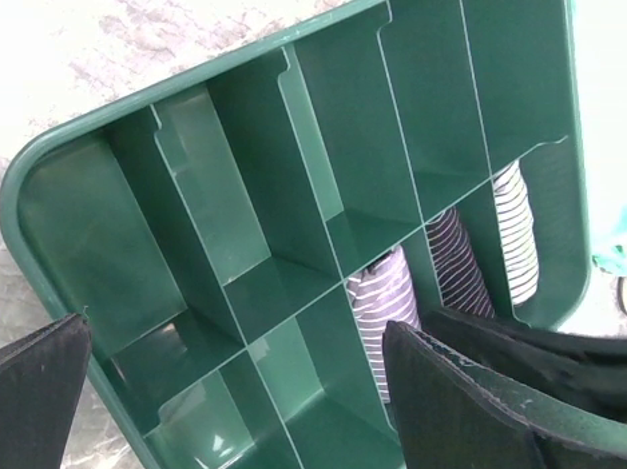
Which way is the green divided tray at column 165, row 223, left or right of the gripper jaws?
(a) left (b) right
a
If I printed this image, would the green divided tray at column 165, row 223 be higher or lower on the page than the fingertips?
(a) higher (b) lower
a
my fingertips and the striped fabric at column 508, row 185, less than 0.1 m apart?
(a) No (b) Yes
a
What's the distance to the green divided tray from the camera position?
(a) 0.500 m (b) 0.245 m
b
